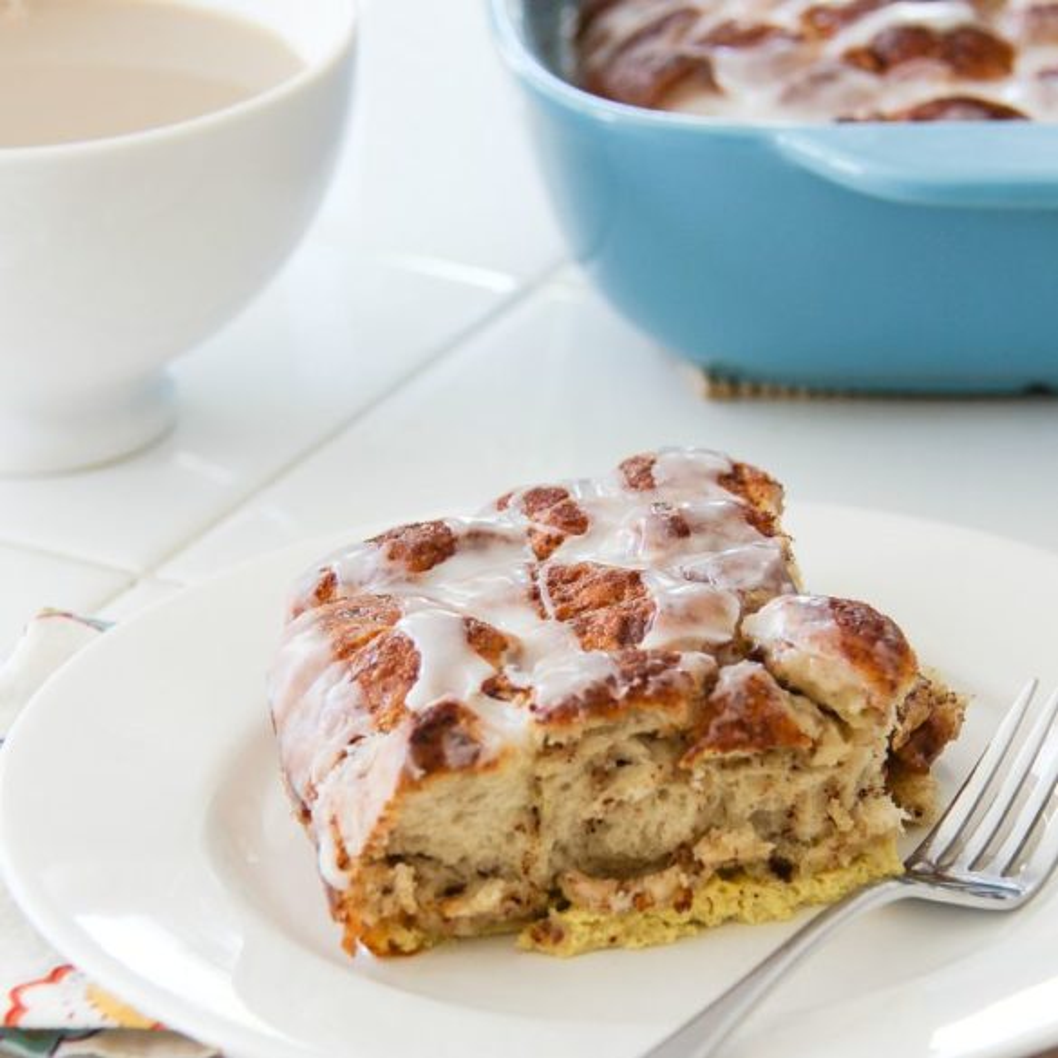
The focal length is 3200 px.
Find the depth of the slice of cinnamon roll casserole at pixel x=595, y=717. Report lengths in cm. ~48.9 cm.
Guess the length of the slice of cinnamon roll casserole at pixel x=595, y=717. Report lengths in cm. ~10.8 cm.
